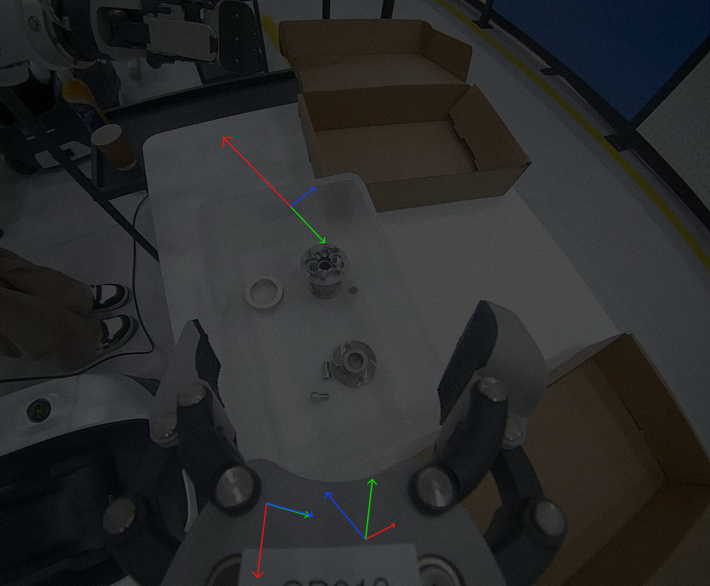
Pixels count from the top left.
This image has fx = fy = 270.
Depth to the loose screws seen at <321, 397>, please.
30.7 cm.
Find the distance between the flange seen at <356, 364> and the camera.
32.5 cm.
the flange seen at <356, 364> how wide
5.6 cm.
